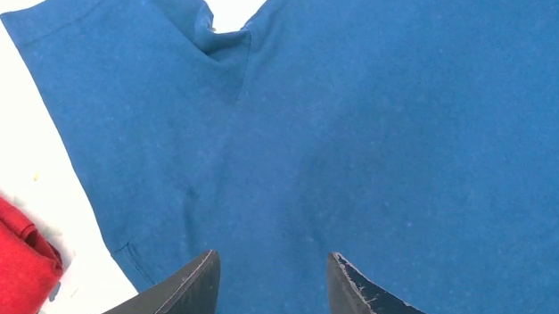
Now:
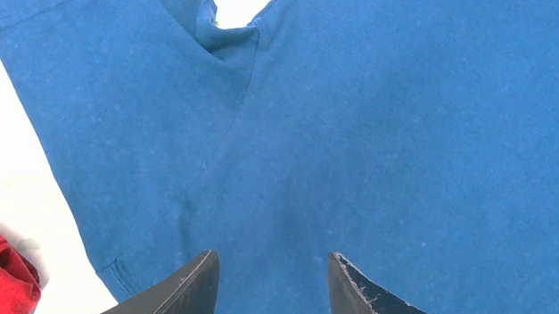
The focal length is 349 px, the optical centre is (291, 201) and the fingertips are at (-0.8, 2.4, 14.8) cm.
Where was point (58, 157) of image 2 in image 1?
[77, 152]
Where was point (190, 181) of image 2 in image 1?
[192, 171]
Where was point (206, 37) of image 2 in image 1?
[203, 42]
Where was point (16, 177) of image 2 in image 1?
[42, 171]
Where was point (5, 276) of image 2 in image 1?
[32, 253]
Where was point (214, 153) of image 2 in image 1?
[213, 145]
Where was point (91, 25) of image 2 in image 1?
[104, 36]
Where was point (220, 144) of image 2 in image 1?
[219, 137]
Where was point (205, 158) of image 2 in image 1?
[206, 150]
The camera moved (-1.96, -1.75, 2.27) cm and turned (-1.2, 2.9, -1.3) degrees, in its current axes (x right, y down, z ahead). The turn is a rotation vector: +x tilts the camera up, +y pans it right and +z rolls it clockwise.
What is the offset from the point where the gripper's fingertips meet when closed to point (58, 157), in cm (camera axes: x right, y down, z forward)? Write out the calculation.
Same point in image 1: (77, 152)
Lens distortion: small
With the camera's turn undone = (77, 152) rotated by (1.2, -2.9, 1.3) degrees = (52, 138)
Parallax in y = 138 − 157 = -19 px
Pixels from centre = 138 − 201 = -63 px
Depth = (focal length × move down − pixels from centre × move ahead) ÷ parallax = (349 × (-1.75) − (-63) × 2.27) ÷ (-19) = (-610.75 − (-143.01)) ÷ (-19) = -467.74 ÷ (-19) = 24.6 cm
Right of the camera ≈ -16.7 cm
Down from the camera ≈ -3.2 cm
From the fingertips = (right, down, depth) − fingertips = (-16.7, -3.2, 24.6) − (-0.8, 2.4, 14.8) = (-15.9, -5.6, 9.8) cm
Between the fingers? no
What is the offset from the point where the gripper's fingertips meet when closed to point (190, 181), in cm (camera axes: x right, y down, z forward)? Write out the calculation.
Same point in image 1: (192, 171)
Lens distortion: small
With the camera's turn undone = (192, 171) rotated by (1.2, -2.9, 1.3) degrees = (173, 161)
Parallax in y = 161 − 181 = -20 px
Pixels from centre = 161 − 201 = -40 px
Depth = (focal length × move down − pixels from centre × move ahead) ÷ parallax = (349 × (-1.75) − (-40) × 2.27) ÷ (-20) = (-610.75 − (-90.8)) ÷ (-20) = -519.95 ÷ (-20) = 26.0 cm
Right of the camera = (x − centre x) × depth ÷ focal length = (190 − 291) × 26.0 ÷ 349 = -7.5 cm
Down from the camera = (y − centre y) × depth ÷ focal length = (181 − 201) × 26.0 ÷ 349 = -1.5 cm
From the fingertips = (right, down, depth) − fingertips = (-7.5, -1.5, 26.0) − (-0.8, 2.4, 14.8) = (-6.7, -3.9, 11.2) cm
Between the fingers? no
